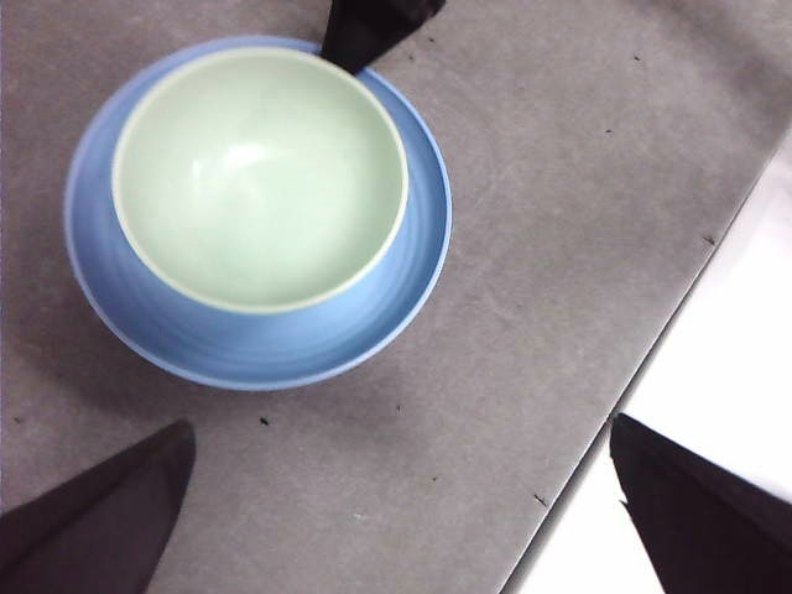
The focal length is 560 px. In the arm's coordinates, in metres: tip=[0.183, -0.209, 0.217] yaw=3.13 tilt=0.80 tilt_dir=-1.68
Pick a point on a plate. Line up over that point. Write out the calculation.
Plate: pixel (266, 340)
Going straight down, the gripper lands at: (374, 509)
Offset right in the picture: about -0.059 m
Offset up in the picture: about 0.080 m
Picture right, in the arm's axes = (cos(yaw), sin(yaw)) = (cos(3.13), sin(3.13)) = (-1.000, 0.012)
Picture up, in the arm's axes = (-sin(yaw), cos(yaw)) = (-0.012, -1.000)
Move = offset right * picture right + offset up * picture up = -0.059 * (-1.000, 0.012) + 0.080 * (-0.012, -1.000) = (0.058, -0.081) m
Target = tip + move = (0.183, -0.209) + (0.058, -0.081) = (0.241, -0.290) m
Length of the move = sqrt(0.058^2 + (-0.081)^2) = 0.100 m
Lined up before the move (within 0.02 m)? 0.100 >= 0.02, so no
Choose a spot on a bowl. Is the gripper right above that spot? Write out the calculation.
Bowl: pixel (261, 180)
Going straight down, the gripper lands at: (374, 509)
Offset right in the picture: about -0.068 m
Offset up in the picture: about 0.168 m
Picture right, in the arm's axes = (cos(yaw), sin(yaw)) = (cos(3.13), sin(3.13)) = (-1.000, 0.012)
Picture up, in the arm's axes = (-sin(yaw), cos(yaw)) = (-0.012, -1.000)
Move = offset right * picture right + offset up * picture up = -0.068 * (-1.000, 0.012) + 0.168 * (-0.012, -1.000) = (0.066, -0.169) m
Target = tip + move = (0.183, -0.209) + (0.066, -0.169) = (0.249, -0.378) m
Length of the move = sqrt(0.066^2 + (-0.169)^2) = 0.181 m
Lined up (within 0.02 m)? 0.181 >= 0.02, so no
